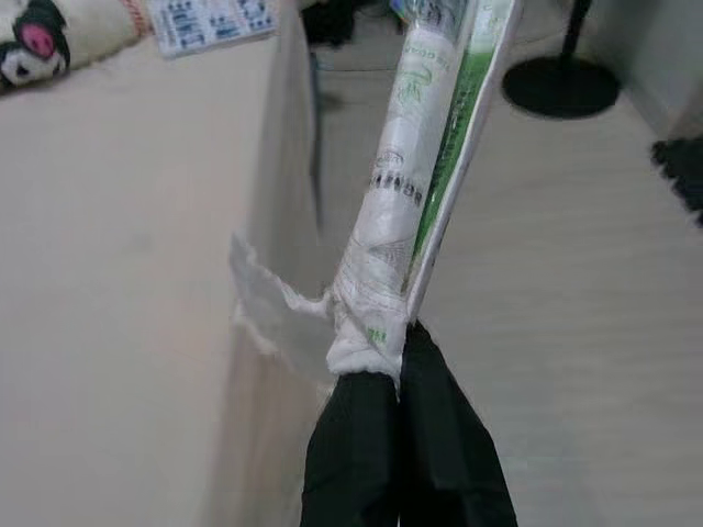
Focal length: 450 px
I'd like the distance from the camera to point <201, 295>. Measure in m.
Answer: 0.429
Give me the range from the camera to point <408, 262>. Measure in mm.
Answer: 97
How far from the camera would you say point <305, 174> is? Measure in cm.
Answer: 74.3
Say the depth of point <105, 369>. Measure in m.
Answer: 0.387
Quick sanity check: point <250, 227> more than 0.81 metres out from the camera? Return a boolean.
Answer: False
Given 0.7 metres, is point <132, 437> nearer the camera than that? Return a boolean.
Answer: True
